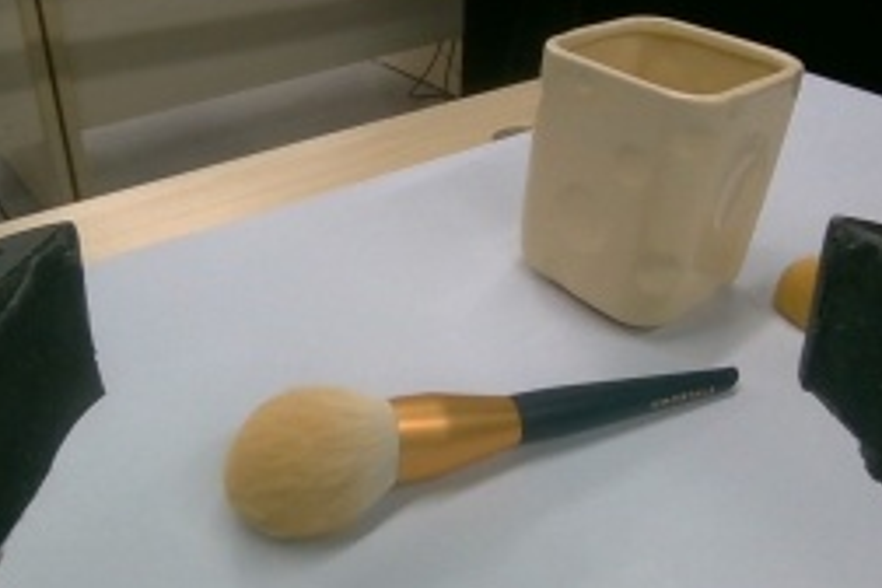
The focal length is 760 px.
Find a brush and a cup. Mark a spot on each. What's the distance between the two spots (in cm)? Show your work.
Brush: at (330, 442), depth ≈ 22.5 cm
Cup: at (666, 96), depth ≈ 26.7 cm
Offset in the image plane ≈ 15.9 cm
Depth offset = 26.7 - 22.5 = 4.2 cm
Total distance = √(offset in the image plane² + depth offset²) = √(15.9² + 4.2²) = 16.4 cm
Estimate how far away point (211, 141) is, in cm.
193.3
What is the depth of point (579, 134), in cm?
30.1
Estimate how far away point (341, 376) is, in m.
0.296
